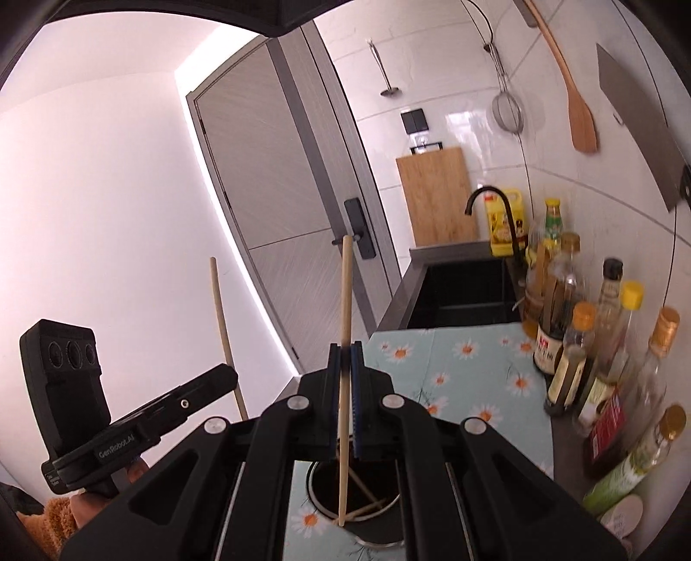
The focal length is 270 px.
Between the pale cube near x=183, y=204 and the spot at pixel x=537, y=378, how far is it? Not in view
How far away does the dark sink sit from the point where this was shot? 962 mm
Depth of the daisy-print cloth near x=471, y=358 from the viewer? 491 mm
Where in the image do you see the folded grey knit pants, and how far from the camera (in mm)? Can't see any folded grey knit pants
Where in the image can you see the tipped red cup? Not in the image
